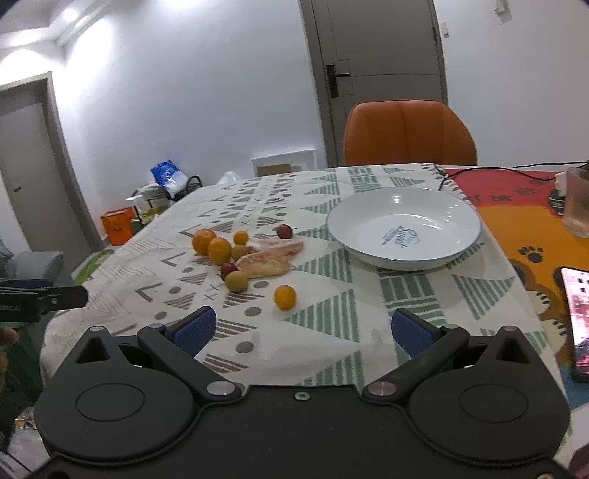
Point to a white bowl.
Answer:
[460,236]

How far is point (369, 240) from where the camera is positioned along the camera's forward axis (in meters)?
0.36

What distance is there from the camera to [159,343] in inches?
2.90

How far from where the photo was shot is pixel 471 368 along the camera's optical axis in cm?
5.7

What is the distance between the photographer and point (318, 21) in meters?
1.34

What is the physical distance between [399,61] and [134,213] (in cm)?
244.4

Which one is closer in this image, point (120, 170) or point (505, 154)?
point (505, 154)

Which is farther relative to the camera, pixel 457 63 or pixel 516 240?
pixel 457 63

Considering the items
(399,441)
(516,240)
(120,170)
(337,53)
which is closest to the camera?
(399,441)

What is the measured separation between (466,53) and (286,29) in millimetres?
1121

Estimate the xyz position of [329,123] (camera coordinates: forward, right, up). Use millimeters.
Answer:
(1695, 178, 794)

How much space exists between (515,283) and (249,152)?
1.89 metres

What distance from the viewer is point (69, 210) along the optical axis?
2000 millimetres

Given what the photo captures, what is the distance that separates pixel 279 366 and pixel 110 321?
0.25 meters

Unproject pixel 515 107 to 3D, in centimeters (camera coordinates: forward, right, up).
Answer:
(75.9, 86.8, 55.4)

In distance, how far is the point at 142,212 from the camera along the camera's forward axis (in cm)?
208.2

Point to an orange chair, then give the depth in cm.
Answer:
(409,133), 84.8 cm

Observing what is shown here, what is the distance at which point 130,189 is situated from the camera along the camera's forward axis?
2.15m

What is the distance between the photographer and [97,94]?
1689 mm
